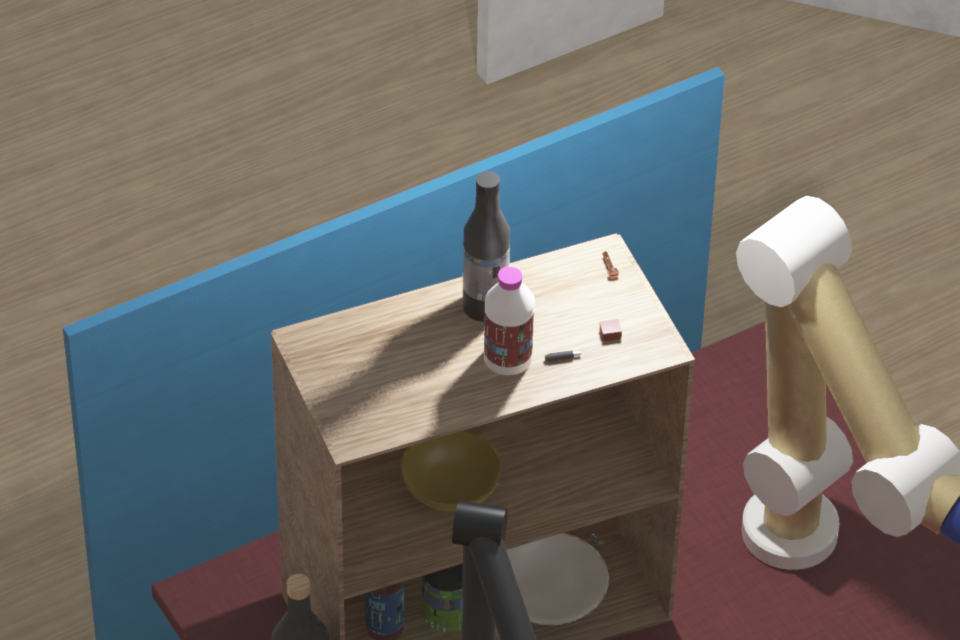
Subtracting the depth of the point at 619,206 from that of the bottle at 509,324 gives -0.83 meters.
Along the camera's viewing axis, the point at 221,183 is 6.58 meters out.
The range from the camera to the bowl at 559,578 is 5.00 meters.
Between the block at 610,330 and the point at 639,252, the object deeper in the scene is the point at 639,252.
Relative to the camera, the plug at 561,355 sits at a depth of 4.56 meters.
